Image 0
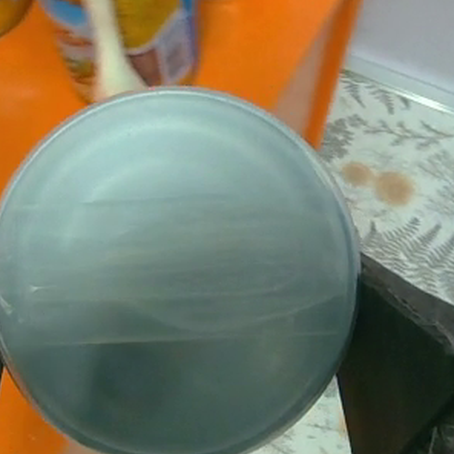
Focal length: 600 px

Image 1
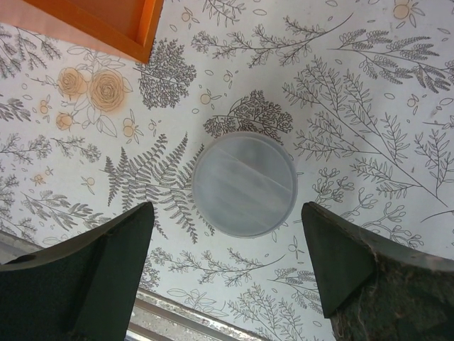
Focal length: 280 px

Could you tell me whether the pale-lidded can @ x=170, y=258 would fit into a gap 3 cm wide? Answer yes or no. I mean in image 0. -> no
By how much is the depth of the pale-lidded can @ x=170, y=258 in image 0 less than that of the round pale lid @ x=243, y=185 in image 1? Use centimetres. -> 6.3 cm
